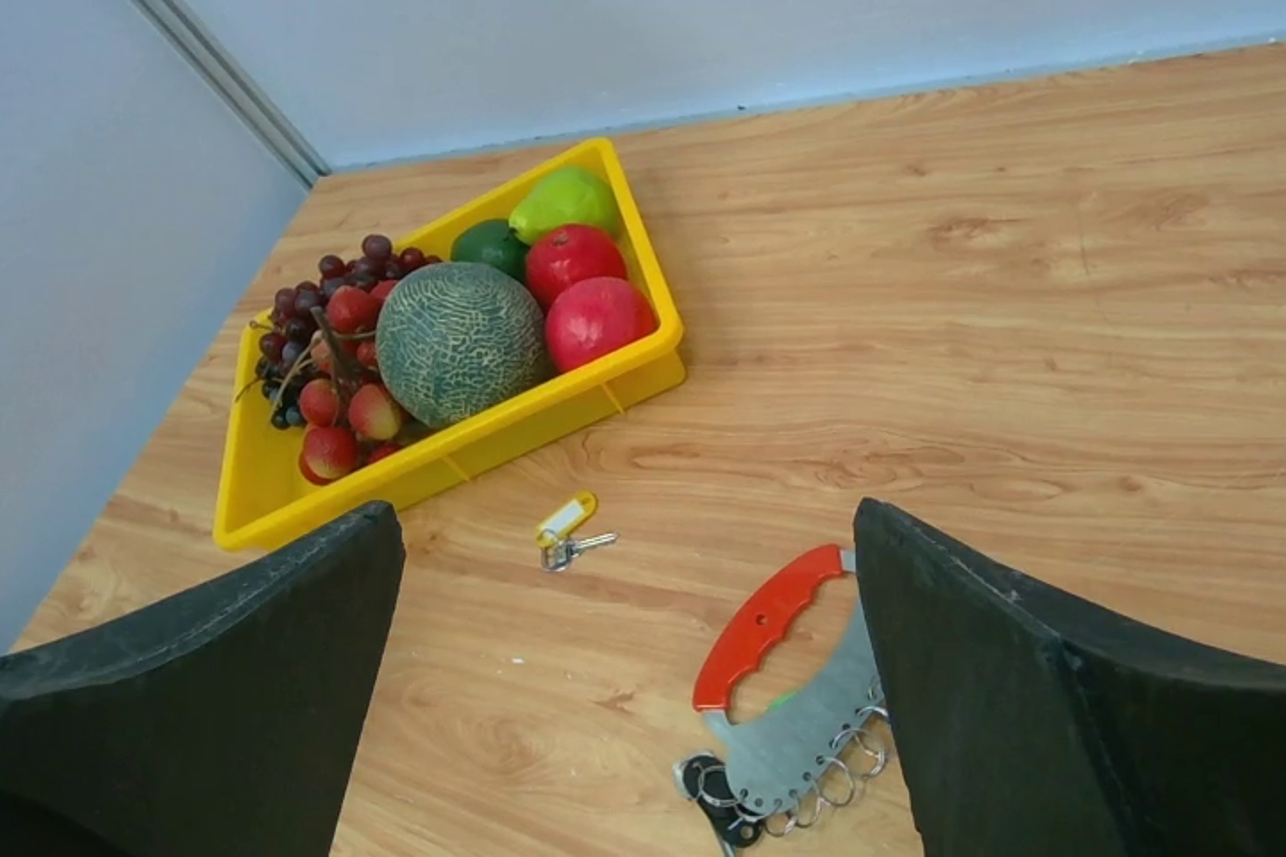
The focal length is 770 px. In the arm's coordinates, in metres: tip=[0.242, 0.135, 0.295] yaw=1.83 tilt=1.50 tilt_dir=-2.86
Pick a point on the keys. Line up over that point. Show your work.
Keys: at (706, 779)
Where the gripper would land: (845, 781)
Error right in the picture ~ -0.068 m
Error up in the picture ~ 0.006 m
Picture right, in the arm's axes = (cos(yaw), sin(yaw)) = (cos(1.83), sin(1.83)) = (-0.256, 0.967)
Picture up, in the arm's axes = (-sin(yaw), cos(yaw)) = (-0.967, -0.256)
Move = error right * picture right + error up * picture up = -0.068 * (-0.256, 0.967) + 0.006 * (-0.967, -0.256) = (0.012, -0.067) m
New position = tip + move = (0.242, 0.135) + (0.012, -0.067) = (0.254, 0.068) m
Distance to move = sqrt(0.012**2 + (-0.067)**2) = 0.068 m
Lined up before moving (within 0.02 m)? 0.068 >= 0.02, so no
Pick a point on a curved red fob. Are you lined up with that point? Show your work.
Curved red fob: at (765, 625)
Where the gripper would land: (845, 781)
Error right in the picture ~ -0.029 m
Error up in the picture ~ 0.080 m
Picture right, in the arm's axes = (cos(yaw), sin(yaw)) = (cos(1.83), sin(1.83)) = (-0.256, 0.967)
Picture up, in the arm's axes = (-sin(yaw), cos(yaw)) = (-0.967, -0.256)
Move = error right * picture right + error up * picture up = -0.029 * (-0.256, 0.967) + 0.080 * (-0.967, -0.256) = (-0.070, -0.049) m
New position = tip + move = (0.242, 0.135) + (-0.070, -0.049) = (0.172, 0.086) m
Distance to move = sqrt((-0.070)**2 + (-0.049)**2) = 0.085 m
Lined up (within 0.02 m)? 0.085 >= 0.02, so no
